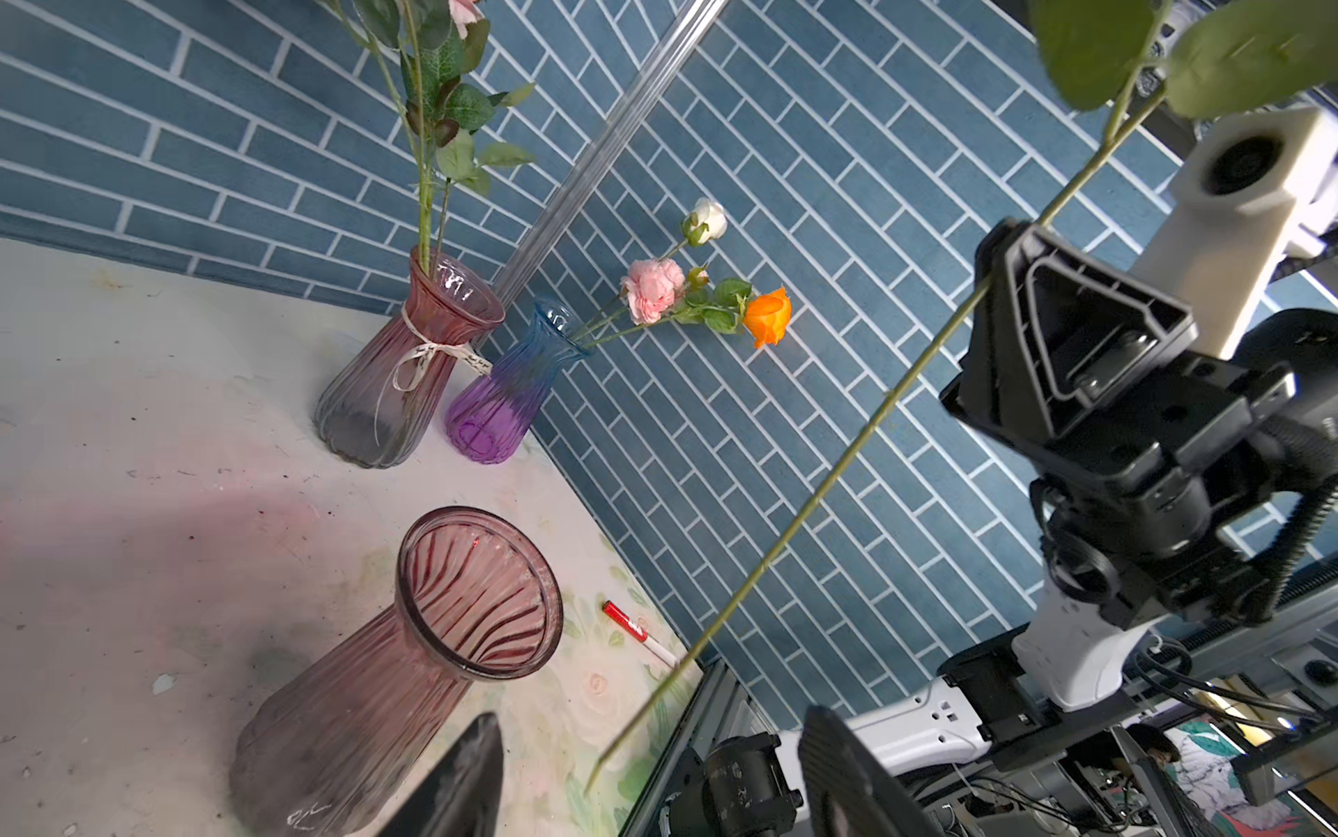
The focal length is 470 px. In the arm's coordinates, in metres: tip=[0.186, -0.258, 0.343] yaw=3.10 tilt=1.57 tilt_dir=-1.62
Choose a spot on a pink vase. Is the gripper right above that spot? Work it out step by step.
Pink vase: at (332, 742)
Spot straight below the gripper: below the picture
Offset right in the picture ≈ -0.012 m
Offset up in the picture ≈ 0.110 m
Picture right, in the arm's axes = (cos(yaw), sin(yaw)) = (cos(3.10), sin(3.10)) = (-0.999, 0.042)
Picture up, in the arm's axes = (-sin(yaw), cos(yaw)) = (-0.042, -0.999)
Move = offset right · picture right + offset up · picture up = -0.012 · (-0.999, 0.042) + 0.110 · (-0.042, -0.999) = (0.007, -0.110) m
Target = tip + move = (0.186, -0.258) + (0.007, -0.110) = (0.193, -0.368) m
Length of the move = √(0.007² + (-0.110)²) = 0.110 m
Lined up (within 0.02 m)? 0.110 ≥ 0.02, so no
